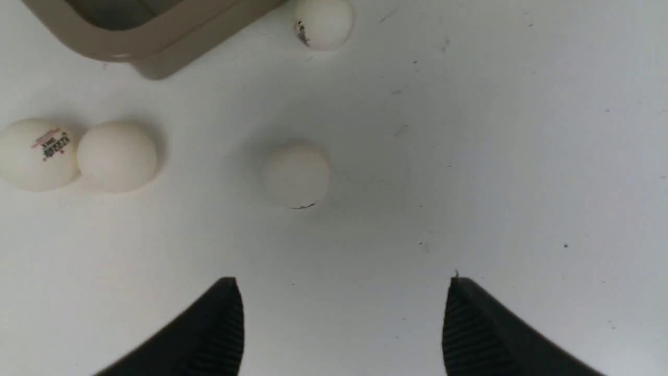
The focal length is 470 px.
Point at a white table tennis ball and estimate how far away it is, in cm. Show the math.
Pixel: (38, 145)
Edges: (39, 119), (39, 191)
Apparent span = 191 - 119 = 72 px
Real span ~ 3.8 cm
Depth = focal length * real span / apparent span = 470 * 3.8 / 72 = 24.8 cm
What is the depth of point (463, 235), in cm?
32.0
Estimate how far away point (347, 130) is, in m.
0.328
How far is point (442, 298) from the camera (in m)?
0.302
